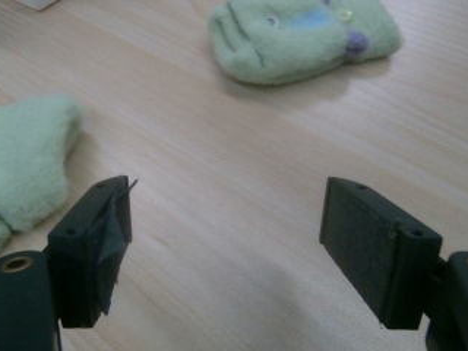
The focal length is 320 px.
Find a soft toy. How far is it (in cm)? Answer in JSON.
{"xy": [282, 40], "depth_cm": 17.5}
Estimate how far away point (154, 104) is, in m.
0.187
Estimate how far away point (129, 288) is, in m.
0.134
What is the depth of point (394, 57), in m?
0.198
